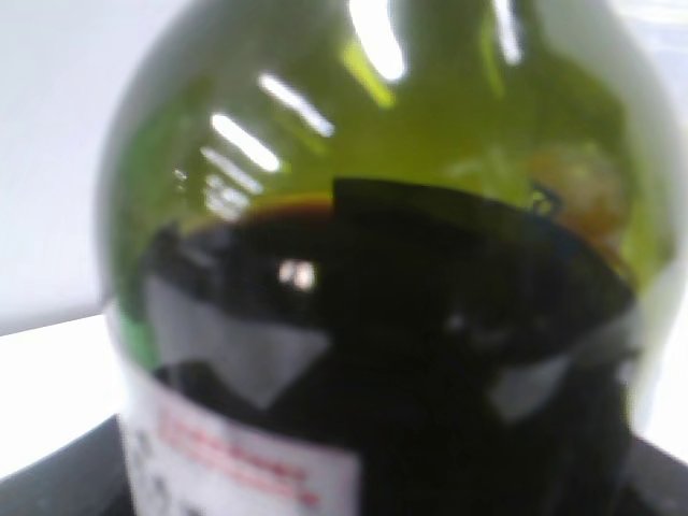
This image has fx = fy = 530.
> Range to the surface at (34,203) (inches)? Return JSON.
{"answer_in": 9.6}
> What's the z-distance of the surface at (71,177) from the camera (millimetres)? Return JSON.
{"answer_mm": 248}
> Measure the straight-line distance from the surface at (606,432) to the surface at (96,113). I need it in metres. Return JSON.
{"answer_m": 0.239}
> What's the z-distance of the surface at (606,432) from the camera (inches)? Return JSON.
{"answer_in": 3.3}
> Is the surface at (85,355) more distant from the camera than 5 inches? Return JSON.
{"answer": true}
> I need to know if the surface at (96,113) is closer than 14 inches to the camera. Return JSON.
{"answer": true}
